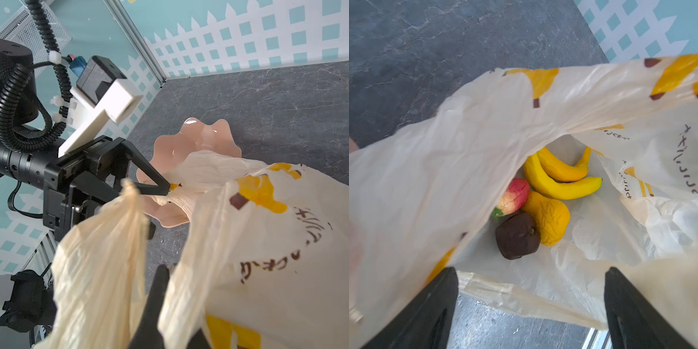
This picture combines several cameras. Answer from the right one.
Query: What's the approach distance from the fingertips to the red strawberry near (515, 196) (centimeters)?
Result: Roughly 15.8 cm ahead of the tips.
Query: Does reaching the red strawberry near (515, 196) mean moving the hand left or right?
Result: Confirmed: left.
